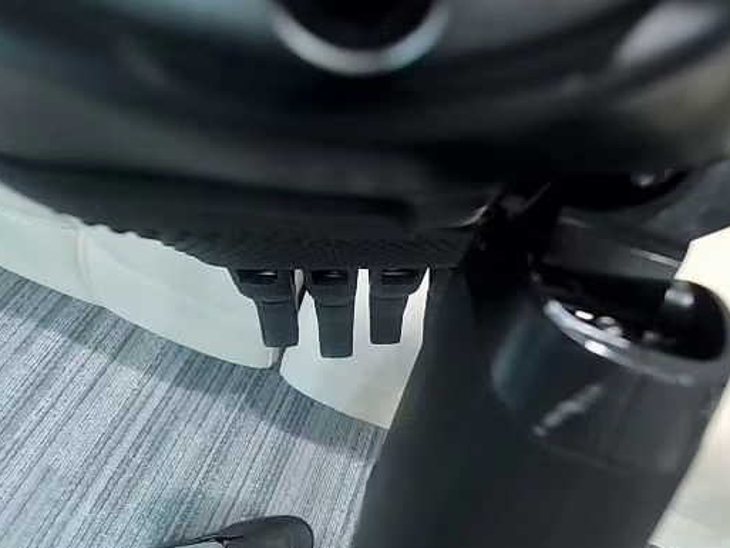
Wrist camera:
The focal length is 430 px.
which one is more distant the spot at <440, 533> or the spot at <60, 440>
spot at <60, 440>
Work out whether the spot at <464, 392> or the spot at <113, 394> is the more distant one.
spot at <113, 394>
Quick check: how far is the spot at <464, 392> from the spot at <234, 153>, in cm? Digits only.
5.3
So how far is the spot at <60, 440> from the spot at <470, 463>, in cm? Digits only.
61.9
